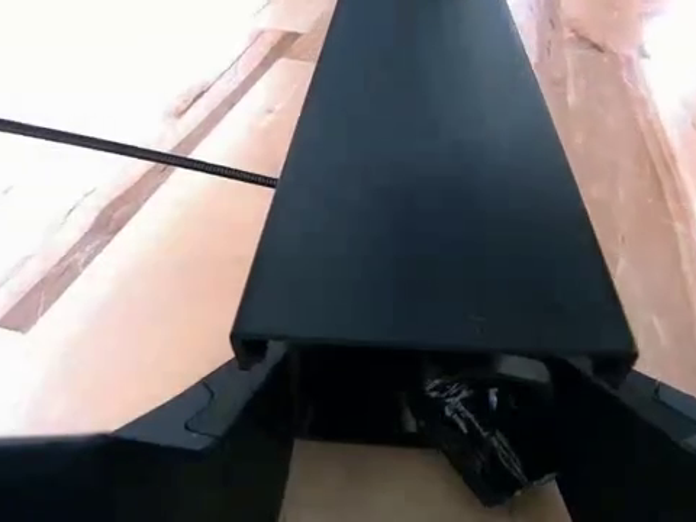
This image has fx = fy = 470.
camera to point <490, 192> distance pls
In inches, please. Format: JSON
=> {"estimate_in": 3.4}
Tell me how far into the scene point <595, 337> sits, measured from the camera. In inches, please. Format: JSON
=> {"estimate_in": 2.6}
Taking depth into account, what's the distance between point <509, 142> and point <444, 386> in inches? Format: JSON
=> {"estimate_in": 2.1}
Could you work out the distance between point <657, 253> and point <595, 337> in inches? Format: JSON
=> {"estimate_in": 3.9}
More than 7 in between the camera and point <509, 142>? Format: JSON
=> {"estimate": false}
